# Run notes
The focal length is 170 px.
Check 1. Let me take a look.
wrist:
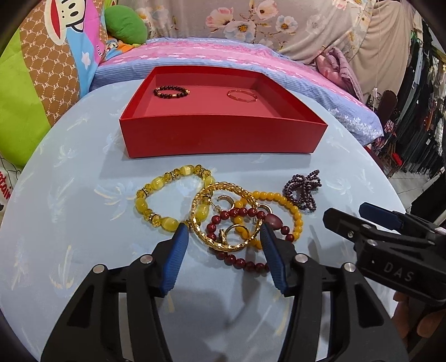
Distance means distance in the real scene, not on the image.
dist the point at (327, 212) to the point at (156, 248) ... 5.2 inches
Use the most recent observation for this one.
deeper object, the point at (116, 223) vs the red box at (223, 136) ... the red box at (223, 136)
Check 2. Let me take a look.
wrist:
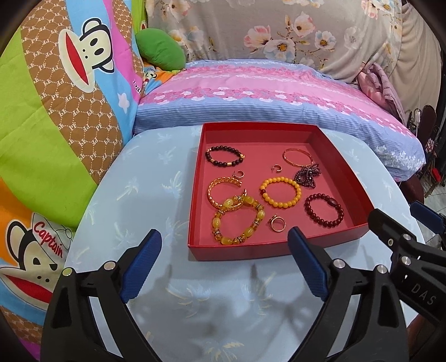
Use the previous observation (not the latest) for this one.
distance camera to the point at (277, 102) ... 11.2 inches
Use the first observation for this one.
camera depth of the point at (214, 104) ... 10.8 inches
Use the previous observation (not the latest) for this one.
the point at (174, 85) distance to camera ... 12.4 inches
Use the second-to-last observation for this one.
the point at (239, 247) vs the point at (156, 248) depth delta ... 1.3 inches
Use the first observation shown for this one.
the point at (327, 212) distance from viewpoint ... 4.9 inches
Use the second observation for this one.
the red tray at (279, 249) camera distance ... 6.4 inches
